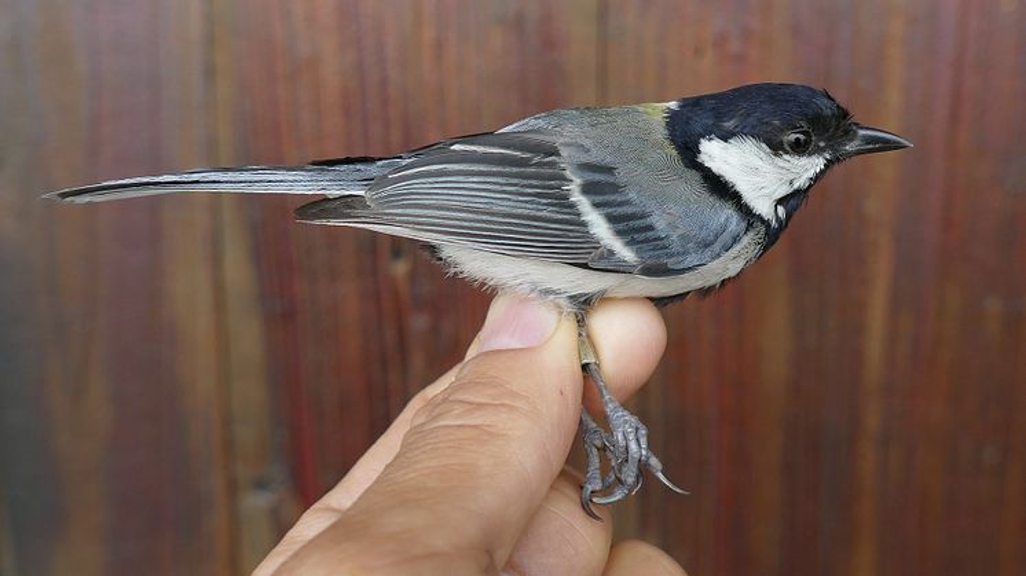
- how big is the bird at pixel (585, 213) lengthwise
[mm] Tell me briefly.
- Maybe 135 millimeters.
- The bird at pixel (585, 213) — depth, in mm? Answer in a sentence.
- That's 209 millimeters.
